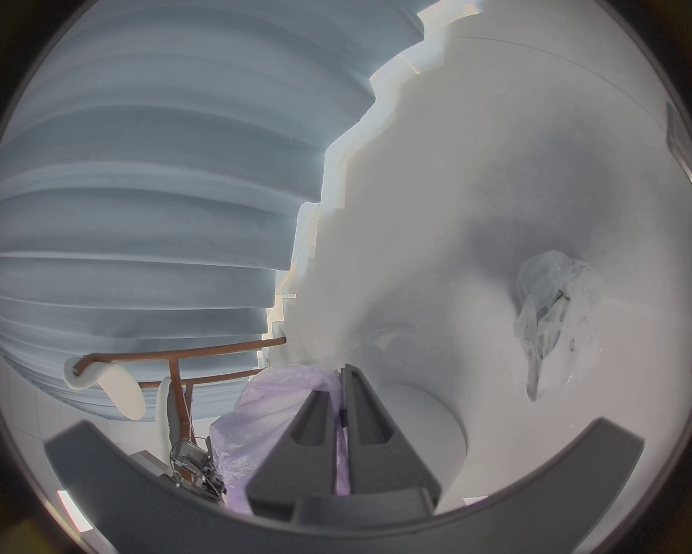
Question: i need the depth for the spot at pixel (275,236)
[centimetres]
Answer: 47.3 cm

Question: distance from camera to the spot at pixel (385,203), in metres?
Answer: 0.293 m

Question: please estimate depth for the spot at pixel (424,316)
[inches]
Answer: 9.2 in

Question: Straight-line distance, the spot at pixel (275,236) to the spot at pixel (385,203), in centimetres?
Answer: 30.9 cm

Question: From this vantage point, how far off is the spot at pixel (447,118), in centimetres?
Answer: 19.5 cm

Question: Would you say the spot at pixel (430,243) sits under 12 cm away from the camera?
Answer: no

